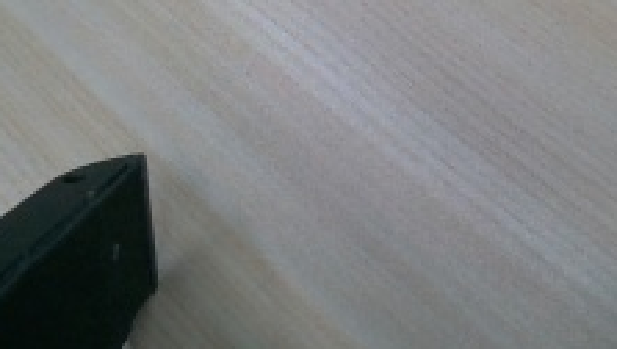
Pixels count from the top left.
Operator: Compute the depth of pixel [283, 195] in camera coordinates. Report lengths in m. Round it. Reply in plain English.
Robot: The camera is separated from pixel [283, 195] by 0.11 metres.
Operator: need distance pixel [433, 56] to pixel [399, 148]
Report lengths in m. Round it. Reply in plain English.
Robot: The estimated distance from pixel [399, 148] to pixel [433, 56] is 0.02 metres.
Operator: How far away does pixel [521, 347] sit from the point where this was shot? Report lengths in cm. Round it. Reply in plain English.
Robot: Pixel [521, 347] lies at roughly 9 centimetres from the camera.
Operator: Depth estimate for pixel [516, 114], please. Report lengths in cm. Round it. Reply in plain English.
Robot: Pixel [516, 114] is at a depth of 11 centimetres.
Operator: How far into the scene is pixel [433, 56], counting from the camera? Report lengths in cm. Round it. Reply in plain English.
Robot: Relative to the camera, pixel [433, 56] sits at a depth of 11 centimetres.
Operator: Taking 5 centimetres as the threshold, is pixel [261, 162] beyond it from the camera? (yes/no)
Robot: Yes
